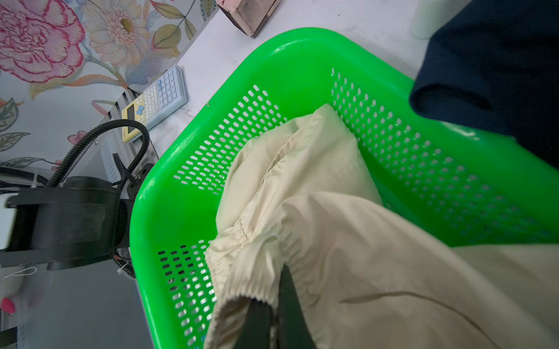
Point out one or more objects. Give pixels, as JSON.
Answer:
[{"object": "cream shorts", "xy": [348, 241]}]

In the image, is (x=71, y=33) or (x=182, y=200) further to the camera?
(x=71, y=33)

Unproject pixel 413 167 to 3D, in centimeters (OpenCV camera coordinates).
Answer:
(10.8, 0.0, 15.1)

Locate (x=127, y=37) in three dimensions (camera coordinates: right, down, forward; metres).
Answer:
(-0.293, -0.245, 0.393)

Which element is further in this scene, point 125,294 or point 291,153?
point 125,294

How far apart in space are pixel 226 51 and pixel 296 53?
8.45 inches

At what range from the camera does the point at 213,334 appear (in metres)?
0.08

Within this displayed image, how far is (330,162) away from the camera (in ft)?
0.57

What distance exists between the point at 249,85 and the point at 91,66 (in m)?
0.41

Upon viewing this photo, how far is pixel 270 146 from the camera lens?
0.20 meters

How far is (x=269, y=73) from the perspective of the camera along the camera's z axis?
0.19 metres

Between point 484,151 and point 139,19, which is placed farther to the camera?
point 139,19

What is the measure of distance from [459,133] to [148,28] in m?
0.53

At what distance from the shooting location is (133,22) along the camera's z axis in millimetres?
384

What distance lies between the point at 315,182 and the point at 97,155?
50.2 centimetres

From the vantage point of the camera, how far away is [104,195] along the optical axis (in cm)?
21.8

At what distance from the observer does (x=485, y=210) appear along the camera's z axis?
4.75 inches

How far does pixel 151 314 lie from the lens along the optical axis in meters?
0.17
